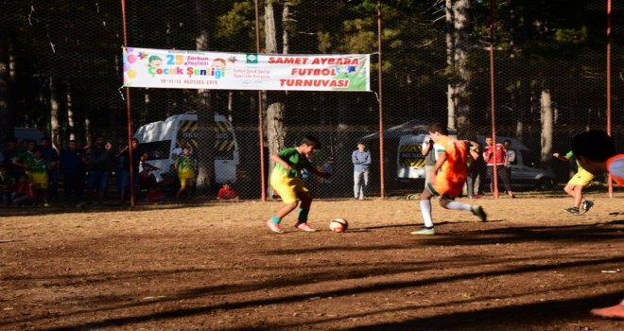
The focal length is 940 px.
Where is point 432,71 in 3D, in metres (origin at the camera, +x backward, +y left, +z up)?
(-28.22, -3.62, 2.82)

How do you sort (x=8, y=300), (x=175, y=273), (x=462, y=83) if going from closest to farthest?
(x=8, y=300) < (x=175, y=273) < (x=462, y=83)

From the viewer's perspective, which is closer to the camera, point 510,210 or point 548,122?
point 510,210

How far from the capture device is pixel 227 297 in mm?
8141

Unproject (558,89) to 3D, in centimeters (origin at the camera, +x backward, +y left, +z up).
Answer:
(-3189, -835, 258)

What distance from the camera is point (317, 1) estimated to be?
98.4ft

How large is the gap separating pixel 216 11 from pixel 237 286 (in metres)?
23.0

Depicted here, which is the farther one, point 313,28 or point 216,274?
point 313,28

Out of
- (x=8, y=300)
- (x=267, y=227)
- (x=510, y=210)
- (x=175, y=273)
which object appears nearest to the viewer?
(x=8, y=300)

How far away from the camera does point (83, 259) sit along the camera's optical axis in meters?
11.4

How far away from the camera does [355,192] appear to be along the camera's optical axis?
24.5m

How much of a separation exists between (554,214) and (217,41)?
14.6 meters

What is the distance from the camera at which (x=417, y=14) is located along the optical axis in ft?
101

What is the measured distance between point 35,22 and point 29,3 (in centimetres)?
72

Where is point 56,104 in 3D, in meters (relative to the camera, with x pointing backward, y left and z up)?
(-37.34, 10.15, 2.42)

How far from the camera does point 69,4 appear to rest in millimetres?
28297

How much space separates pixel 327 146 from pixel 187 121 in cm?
439

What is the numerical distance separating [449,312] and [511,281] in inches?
73.5

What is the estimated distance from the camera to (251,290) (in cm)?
852

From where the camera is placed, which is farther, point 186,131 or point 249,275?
point 186,131

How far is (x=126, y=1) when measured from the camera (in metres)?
23.7

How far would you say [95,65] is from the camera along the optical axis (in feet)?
100

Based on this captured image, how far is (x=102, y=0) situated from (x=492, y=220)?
17437 mm
